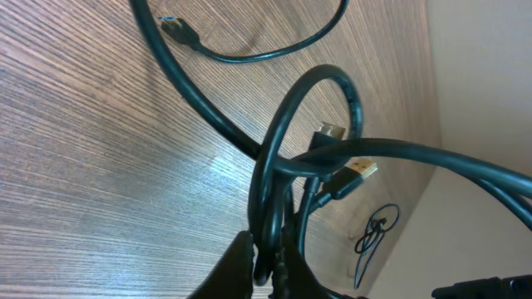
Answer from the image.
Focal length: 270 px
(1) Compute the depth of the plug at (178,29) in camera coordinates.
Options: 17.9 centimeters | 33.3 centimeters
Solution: 17.9 centimeters
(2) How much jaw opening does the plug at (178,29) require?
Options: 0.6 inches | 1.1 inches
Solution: 0.6 inches
